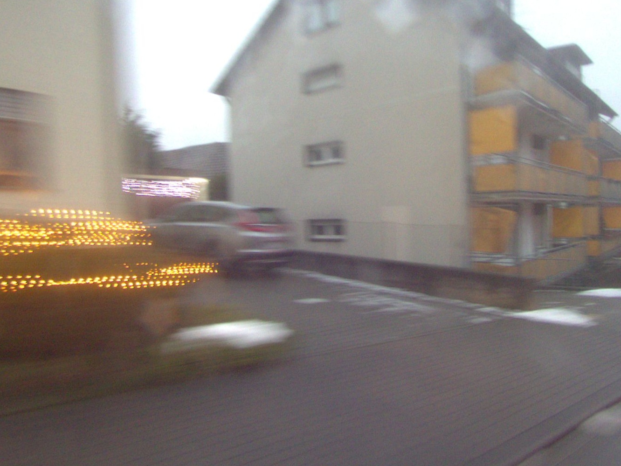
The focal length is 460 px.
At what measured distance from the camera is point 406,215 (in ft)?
50.6

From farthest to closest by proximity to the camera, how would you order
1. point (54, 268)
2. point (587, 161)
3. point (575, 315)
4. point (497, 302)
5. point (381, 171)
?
point (587, 161) → point (381, 171) → point (497, 302) → point (575, 315) → point (54, 268)

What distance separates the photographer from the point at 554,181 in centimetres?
1573

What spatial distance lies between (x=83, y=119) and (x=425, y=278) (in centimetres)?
677

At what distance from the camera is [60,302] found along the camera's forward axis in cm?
394

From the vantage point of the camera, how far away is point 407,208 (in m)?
15.4

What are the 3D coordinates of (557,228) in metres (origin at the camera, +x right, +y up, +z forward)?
(11.12, 0.19, 20.76)

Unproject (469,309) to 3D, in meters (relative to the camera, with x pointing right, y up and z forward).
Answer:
(2.73, -1.26, 7.94)

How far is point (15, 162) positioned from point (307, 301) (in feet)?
15.4

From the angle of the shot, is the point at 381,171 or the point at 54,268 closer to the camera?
the point at 54,268

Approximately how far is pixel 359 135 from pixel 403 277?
787 cm

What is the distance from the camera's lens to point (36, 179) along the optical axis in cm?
625

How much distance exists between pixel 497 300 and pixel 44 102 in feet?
26.0

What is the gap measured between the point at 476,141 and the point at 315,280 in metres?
7.19

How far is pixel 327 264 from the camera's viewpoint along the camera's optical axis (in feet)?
37.7

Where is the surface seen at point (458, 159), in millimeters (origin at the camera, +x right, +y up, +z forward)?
(4504, 2145, 14095)

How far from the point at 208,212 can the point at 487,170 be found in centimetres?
835

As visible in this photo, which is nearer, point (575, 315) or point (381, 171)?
point (575, 315)

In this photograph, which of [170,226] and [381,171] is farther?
[381,171]

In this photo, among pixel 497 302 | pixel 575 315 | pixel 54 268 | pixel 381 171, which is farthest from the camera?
pixel 381 171

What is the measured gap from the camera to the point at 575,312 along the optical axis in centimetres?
792

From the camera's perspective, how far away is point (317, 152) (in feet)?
61.4

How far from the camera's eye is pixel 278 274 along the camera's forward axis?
10919 millimetres
